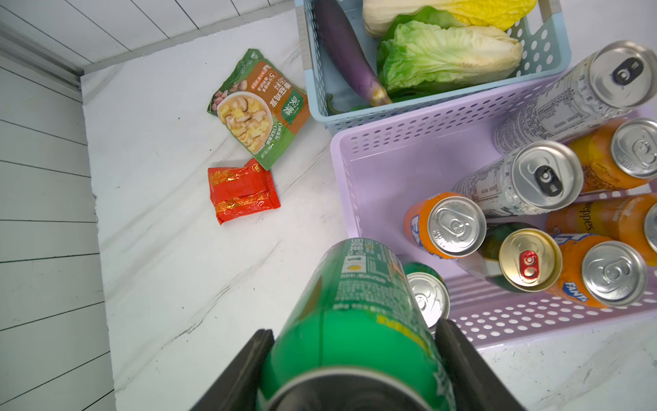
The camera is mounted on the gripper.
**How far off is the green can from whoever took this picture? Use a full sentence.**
The depth of the green can is 7.2 cm.

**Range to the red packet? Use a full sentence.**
Looking through the camera, the red packet is about 33.6 cm away.

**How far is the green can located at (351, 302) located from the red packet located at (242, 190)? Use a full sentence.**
The segment joining the green can and the red packet has a length of 30.5 cm.

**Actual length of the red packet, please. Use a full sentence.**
Based on the photo, the length of the red packet is estimated at 9.4 cm.

